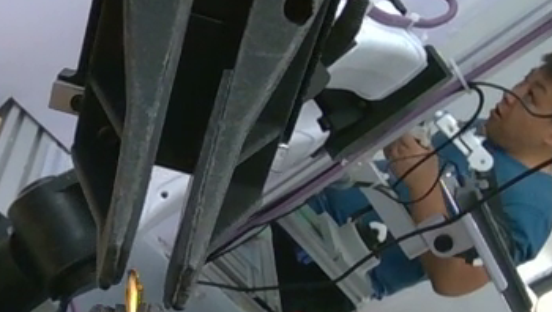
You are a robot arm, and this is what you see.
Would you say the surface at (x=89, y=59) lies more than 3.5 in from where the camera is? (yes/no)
yes
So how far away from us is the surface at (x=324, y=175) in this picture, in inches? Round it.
33 in.
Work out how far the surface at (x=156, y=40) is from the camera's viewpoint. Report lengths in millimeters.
About 163 mm from the camera.
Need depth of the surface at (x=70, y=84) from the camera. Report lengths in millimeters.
Estimated at 214 mm.
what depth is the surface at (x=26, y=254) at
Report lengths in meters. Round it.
It's roughly 0.49 m from the lens.
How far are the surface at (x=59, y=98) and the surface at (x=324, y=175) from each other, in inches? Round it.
About 25 in, straight-line.
